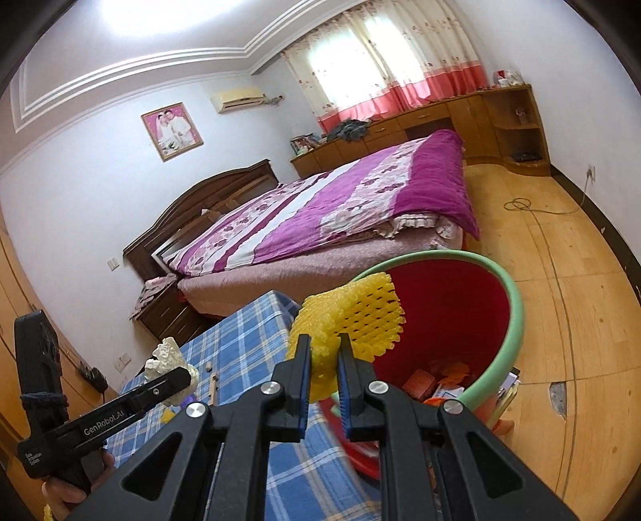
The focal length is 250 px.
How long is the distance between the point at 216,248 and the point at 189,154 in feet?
4.312

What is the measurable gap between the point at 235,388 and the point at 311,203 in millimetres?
1286

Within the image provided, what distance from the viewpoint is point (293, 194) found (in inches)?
85.87

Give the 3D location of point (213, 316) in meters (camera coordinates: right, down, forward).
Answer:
(-0.775, 0.266, 1.630)

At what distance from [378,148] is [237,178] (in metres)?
1.711

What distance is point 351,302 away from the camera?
0.124 meters

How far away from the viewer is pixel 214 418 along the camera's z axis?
0.065 m

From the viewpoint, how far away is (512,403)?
0.494 m

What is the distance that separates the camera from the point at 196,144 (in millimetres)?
2164

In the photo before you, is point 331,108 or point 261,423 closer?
point 261,423

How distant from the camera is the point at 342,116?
2853mm

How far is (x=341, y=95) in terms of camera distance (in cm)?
264.3

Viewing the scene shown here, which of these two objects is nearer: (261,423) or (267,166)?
(261,423)

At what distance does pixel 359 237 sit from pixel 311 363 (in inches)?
26.82

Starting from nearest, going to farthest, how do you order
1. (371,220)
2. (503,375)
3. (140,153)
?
(503,375)
(371,220)
(140,153)

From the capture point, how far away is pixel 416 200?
24.01 inches

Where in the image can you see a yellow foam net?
(353,321)

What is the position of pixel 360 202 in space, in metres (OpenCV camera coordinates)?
(0.140, -0.278, 0.857)
